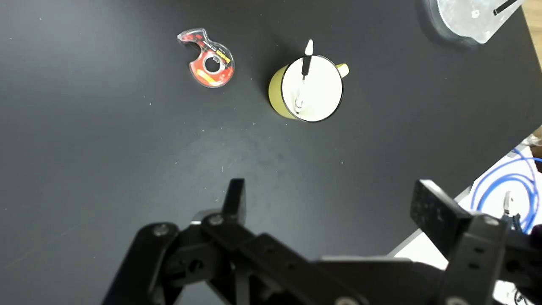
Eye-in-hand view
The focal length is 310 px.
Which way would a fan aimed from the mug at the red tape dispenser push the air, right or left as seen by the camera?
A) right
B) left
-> B
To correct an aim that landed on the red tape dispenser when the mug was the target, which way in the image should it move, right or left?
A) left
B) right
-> B
